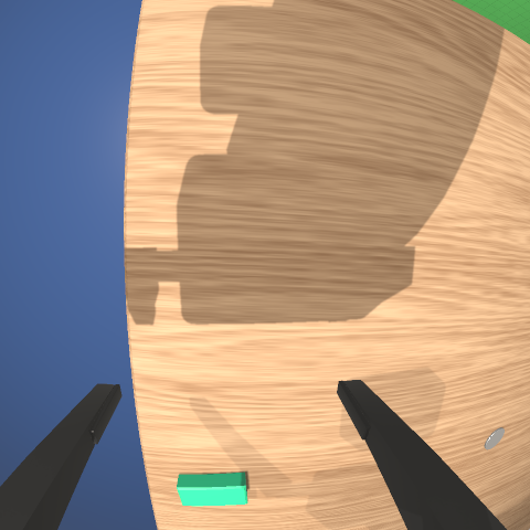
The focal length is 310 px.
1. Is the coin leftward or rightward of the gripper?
right
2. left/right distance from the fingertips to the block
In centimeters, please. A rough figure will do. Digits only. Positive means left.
1
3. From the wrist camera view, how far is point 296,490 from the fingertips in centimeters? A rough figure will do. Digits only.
14
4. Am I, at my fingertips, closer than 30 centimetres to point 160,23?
Yes
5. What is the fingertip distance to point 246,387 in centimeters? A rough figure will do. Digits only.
6
